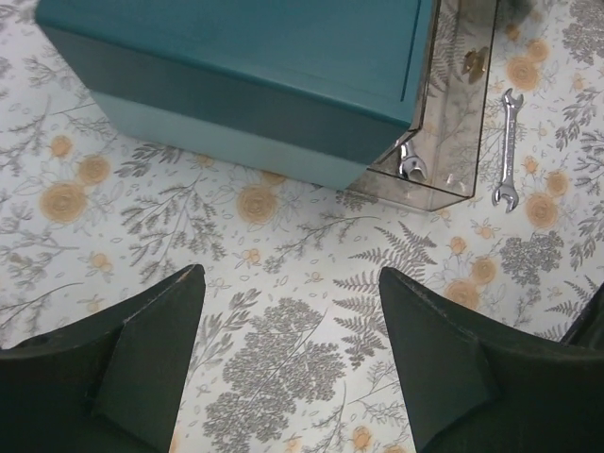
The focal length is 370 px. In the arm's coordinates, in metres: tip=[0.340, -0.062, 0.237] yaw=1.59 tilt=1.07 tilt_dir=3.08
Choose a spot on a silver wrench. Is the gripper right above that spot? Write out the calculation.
Silver wrench: at (504, 191)
Going straight down, the gripper lands at: (260, 290)
Error right in the image ≈ 0.273 m
Error up in the image ≈ 0.113 m
Image right, in the arm's axes = (cos(yaw), sin(yaw)) = (cos(1.59), sin(1.59)) = (-0.019, 1.000)
Image up, in the arm's axes = (-sin(yaw), cos(yaw)) = (-1.000, -0.019)
Move = error right × image right + error up × image up = 0.273 × (-0.019, 1.000) + 0.113 × (-1.000, -0.019) = (-0.118, 0.271) m
Goal = tip + move = (0.340, -0.062) + (-0.118, 0.271) = (0.222, 0.209) m
Distance to move = √((-0.118)² + 0.271²) = 0.296 m
Lined up (within 0.02 m)? 0.296 ≥ 0.02, so no
